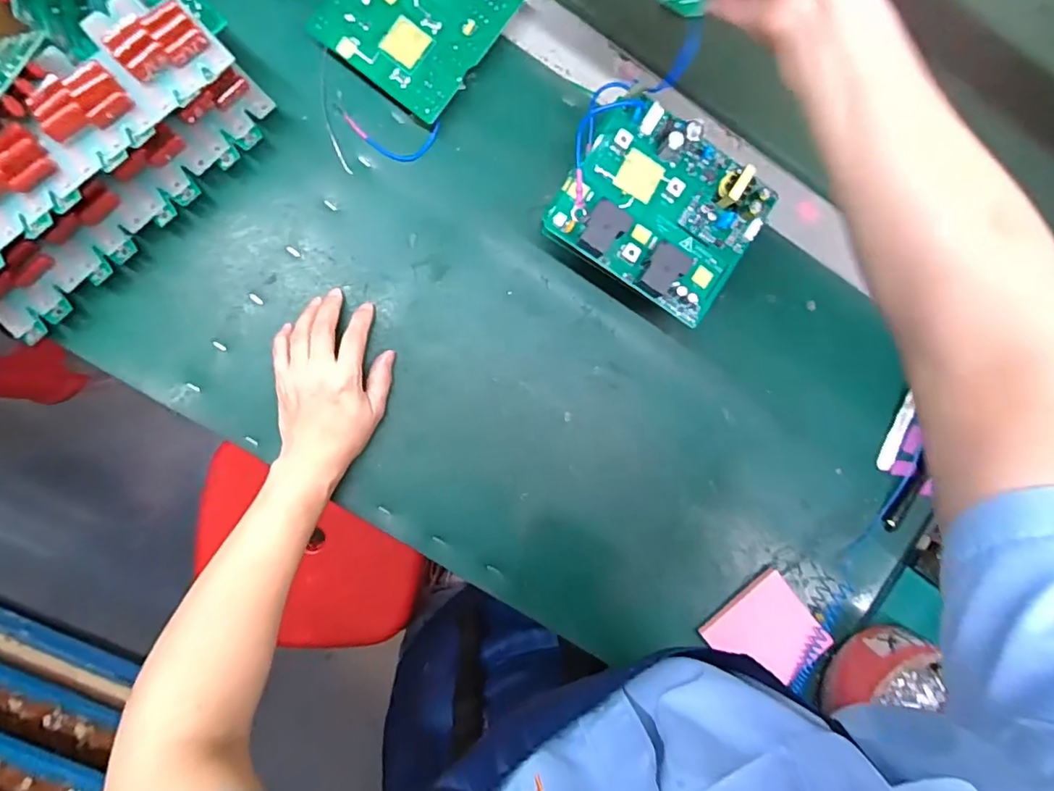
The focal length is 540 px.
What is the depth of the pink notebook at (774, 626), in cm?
47.2
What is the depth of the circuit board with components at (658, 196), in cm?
37.3
